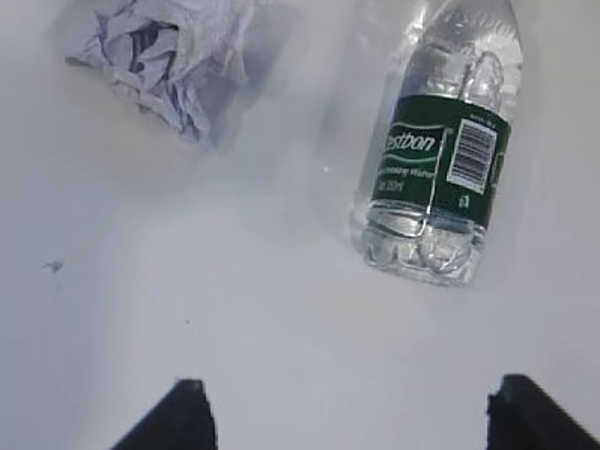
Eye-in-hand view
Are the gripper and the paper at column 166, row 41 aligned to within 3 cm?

No

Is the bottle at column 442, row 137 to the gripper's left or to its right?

Right

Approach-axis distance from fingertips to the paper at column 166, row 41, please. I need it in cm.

About 22.7 cm

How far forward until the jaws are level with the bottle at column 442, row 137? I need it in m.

About 0.235 m

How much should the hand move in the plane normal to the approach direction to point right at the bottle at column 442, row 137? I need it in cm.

Right by 4.9 cm / down by 2.4 cm

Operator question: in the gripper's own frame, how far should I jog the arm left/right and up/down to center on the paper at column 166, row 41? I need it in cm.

Left by 7.4 cm / up by 2.1 cm

